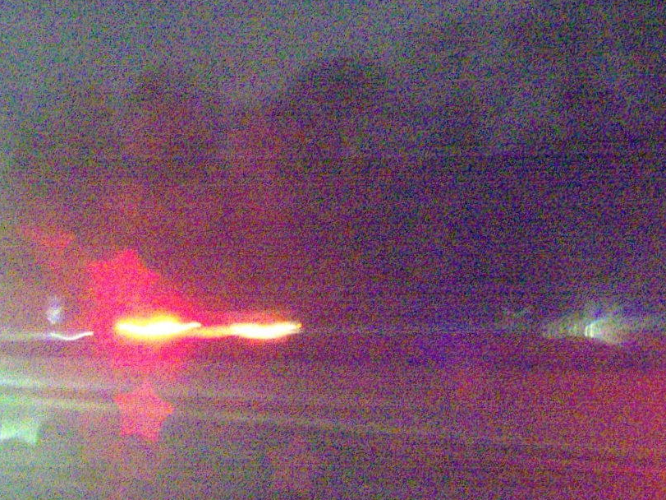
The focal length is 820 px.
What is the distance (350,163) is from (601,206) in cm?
2067

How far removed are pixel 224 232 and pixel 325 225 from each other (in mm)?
7186

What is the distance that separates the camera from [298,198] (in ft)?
214

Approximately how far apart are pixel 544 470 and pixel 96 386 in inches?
330

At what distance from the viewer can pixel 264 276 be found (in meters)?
51.0

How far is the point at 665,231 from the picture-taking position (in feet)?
130

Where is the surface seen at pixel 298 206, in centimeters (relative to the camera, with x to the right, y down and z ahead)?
(-288, -331, 6523)

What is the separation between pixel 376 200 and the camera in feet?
171

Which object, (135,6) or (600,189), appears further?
(600,189)

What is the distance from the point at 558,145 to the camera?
5507cm

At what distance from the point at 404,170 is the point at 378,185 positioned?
6.99 ft

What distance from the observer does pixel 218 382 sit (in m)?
13.3

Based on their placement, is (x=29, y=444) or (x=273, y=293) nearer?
(x=29, y=444)

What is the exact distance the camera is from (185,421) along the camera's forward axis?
13.2 meters

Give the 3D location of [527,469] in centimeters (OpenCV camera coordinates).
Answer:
(206, 231, 919)

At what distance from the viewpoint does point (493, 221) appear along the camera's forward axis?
156ft

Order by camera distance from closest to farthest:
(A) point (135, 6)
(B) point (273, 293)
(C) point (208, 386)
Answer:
1. (A) point (135, 6)
2. (C) point (208, 386)
3. (B) point (273, 293)

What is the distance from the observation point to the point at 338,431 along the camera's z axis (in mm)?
11778

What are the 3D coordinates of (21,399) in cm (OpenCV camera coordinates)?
(-625, 290, 1561)

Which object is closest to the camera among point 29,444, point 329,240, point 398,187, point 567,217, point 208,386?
point 29,444

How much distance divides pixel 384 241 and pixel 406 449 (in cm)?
3902

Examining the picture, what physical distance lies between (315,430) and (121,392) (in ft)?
14.4
